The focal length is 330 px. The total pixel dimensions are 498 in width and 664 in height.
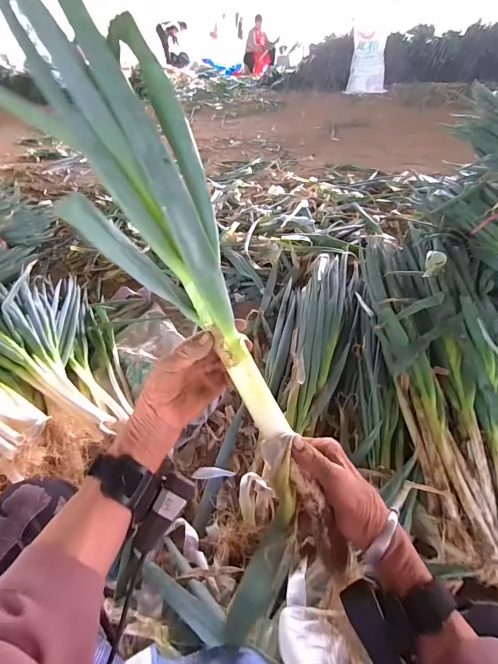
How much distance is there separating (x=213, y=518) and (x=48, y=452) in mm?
427

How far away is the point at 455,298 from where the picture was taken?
89.6cm

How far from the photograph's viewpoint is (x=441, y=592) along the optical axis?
33.1 cm

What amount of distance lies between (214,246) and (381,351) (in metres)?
0.800

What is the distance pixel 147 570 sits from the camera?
0.776 m

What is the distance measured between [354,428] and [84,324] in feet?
3.347

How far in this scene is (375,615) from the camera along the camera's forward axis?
1.065 feet

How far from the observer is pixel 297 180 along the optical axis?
2149mm

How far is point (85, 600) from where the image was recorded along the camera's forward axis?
1.012 feet

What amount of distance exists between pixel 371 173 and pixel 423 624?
2433mm

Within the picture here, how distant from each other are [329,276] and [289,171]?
58.07 inches

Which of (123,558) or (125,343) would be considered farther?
(125,343)

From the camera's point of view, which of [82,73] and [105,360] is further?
[105,360]

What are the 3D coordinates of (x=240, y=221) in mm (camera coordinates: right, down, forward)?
(-44, -639, 1797)

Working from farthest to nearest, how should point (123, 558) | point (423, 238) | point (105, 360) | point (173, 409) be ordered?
1. point (105, 360)
2. point (423, 238)
3. point (123, 558)
4. point (173, 409)

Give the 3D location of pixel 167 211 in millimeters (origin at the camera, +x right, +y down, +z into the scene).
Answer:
(-90, -137, 351)

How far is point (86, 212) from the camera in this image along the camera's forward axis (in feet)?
1.356

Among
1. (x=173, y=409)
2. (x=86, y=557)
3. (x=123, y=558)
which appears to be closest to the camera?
(x=86, y=557)

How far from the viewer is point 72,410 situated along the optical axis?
98.1cm

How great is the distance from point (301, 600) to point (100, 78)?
86.8 centimetres

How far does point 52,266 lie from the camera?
1712mm

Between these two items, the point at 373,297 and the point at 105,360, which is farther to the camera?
the point at 105,360

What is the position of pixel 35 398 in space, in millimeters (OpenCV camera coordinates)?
(-635, 184, 1018)
